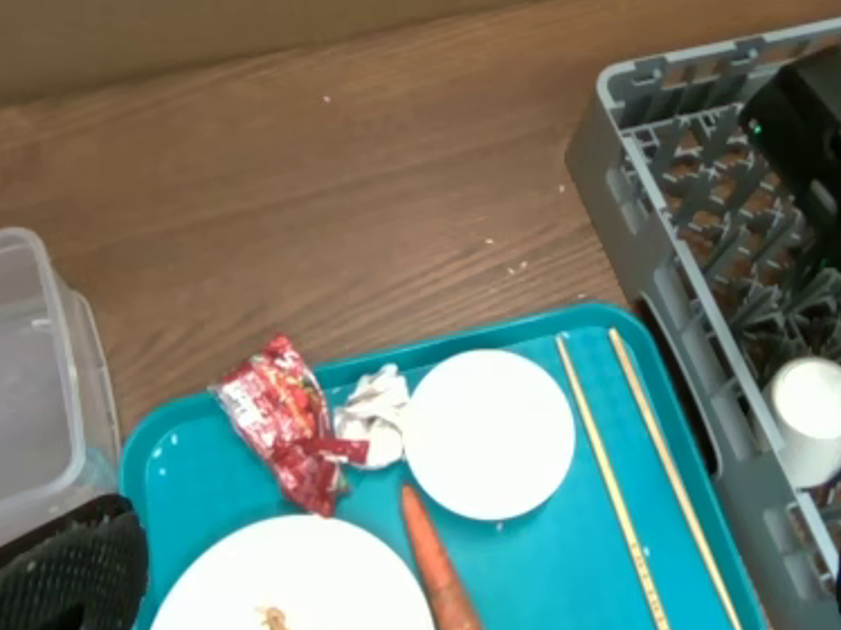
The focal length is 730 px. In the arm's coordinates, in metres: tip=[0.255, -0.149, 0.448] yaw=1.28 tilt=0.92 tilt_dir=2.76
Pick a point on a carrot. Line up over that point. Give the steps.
Carrot: at (459, 626)
Going straight down, the gripper lands at: (409, 616)
Error right in the image ≈ 0.033 m
Error up in the image ≈ -0.006 m
Image right, in the arm's axes = (cos(yaw), sin(yaw)) = (cos(1.28), sin(1.28)) = (0.287, 0.958)
Image up, in the arm's axes = (-sin(yaw), cos(yaw)) = (-0.958, 0.287)
Move = error right × image right + error up × image up = 0.033 × (0.287, 0.958) + (-0.006) × (-0.958, 0.287) = (0.015, 0.030) m
Target = tip + move = (0.255, -0.149) + (0.015, 0.030) = (0.270, -0.119) m
Distance to move = √(0.015² + 0.030²) = 0.034 m
Already lined up (within 0.02 m)? 0.034 ≥ 0.02, so no
